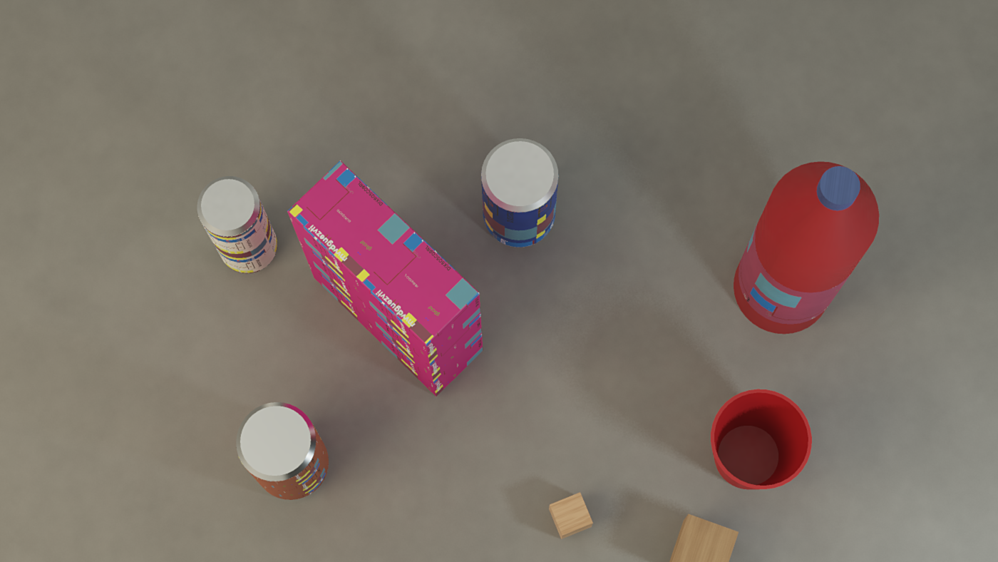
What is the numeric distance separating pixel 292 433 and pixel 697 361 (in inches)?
14.89

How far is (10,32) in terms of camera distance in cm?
178.4

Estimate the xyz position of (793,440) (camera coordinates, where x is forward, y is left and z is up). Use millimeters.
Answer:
(1633, -253, -137)

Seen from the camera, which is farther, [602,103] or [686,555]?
[602,103]

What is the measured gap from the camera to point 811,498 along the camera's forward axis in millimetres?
1672

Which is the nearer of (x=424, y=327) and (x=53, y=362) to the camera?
(x=424, y=327)

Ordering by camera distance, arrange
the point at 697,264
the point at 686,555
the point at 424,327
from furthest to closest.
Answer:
the point at 697,264, the point at 686,555, the point at 424,327

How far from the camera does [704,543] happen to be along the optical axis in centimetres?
161.8

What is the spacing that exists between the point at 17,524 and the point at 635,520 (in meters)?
0.543

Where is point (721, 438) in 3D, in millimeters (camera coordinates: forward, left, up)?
(1674, -196, -139)

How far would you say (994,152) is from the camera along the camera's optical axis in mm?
1750

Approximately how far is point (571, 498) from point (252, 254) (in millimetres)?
351

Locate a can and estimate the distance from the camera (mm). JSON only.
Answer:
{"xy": [237, 224], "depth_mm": 1597}

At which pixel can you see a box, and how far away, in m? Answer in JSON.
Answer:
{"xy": [388, 277], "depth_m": 1.499}

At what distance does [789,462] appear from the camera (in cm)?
163.5

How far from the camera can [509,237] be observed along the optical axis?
169.9cm

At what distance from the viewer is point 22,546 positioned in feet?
5.463

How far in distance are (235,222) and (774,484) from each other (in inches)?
19.74

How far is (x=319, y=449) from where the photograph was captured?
5.227ft
